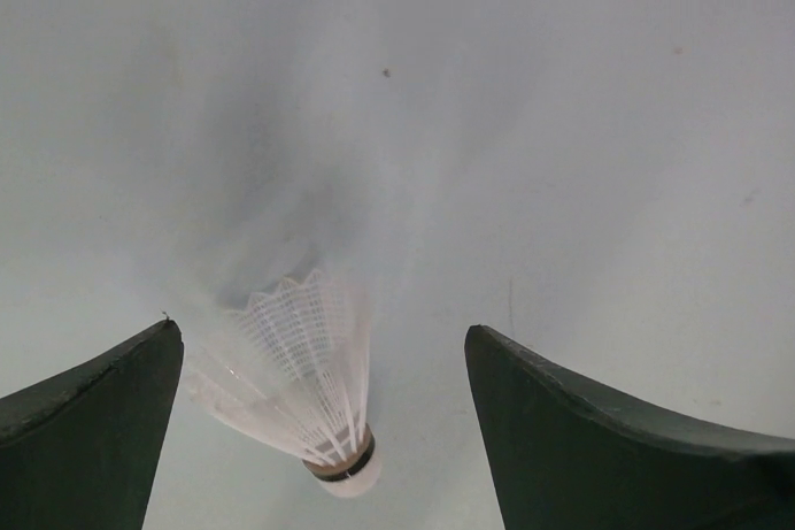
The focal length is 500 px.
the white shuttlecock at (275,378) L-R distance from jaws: Left 0.018 m.
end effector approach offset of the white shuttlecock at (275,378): 0.010 m.
